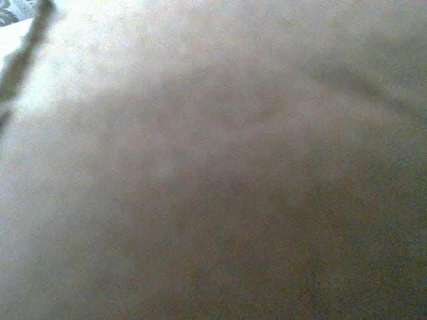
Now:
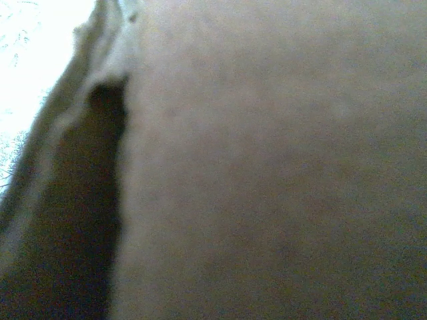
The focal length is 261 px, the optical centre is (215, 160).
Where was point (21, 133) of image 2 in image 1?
out of view
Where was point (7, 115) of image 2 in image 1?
out of view
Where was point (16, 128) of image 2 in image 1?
out of view
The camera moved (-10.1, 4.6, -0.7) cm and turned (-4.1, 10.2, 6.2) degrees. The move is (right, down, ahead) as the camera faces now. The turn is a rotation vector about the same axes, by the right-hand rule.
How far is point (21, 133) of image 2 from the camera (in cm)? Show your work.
Same point in image 1: out of view, so can't triangulate
Depth by eye: about 20.9 cm
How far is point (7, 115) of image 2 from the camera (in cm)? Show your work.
Same point in image 1: out of view, so can't triangulate
Depth by eye: about 21.7 cm
